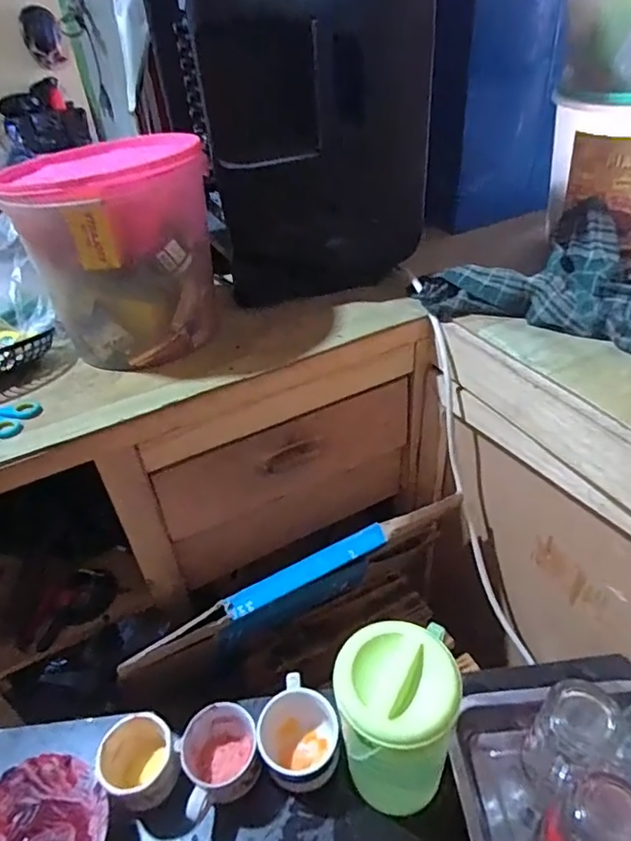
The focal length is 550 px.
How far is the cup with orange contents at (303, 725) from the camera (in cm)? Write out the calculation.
Edges: (296, 672), (296, 793)
True span ≈ 13.3 cm
Span in pixels = 793 − 672 = 121 px
Depth = focal length × true span ÷ span in pixels = 550 × 13.3 ÷ 121 = 60.5 cm
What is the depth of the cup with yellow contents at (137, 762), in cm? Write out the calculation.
Edges: (138, 712), (138, 813)
True span ≈ 10.7 cm
Span in pixels = 813 − 712 = 101 px
Depth = focal length × true span ÷ span in pixels = 550 × 10.7 ÷ 101 = 58.3 cm
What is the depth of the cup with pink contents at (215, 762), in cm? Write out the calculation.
Edges: (200, 710), (200, 820)
True span ≈ 11.8 cm
Span in pixels = 820 − 710 = 110 px
Depth = focal length × true span ÷ span in pixels = 550 × 11.8 ÷ 110 = 59.0 cm
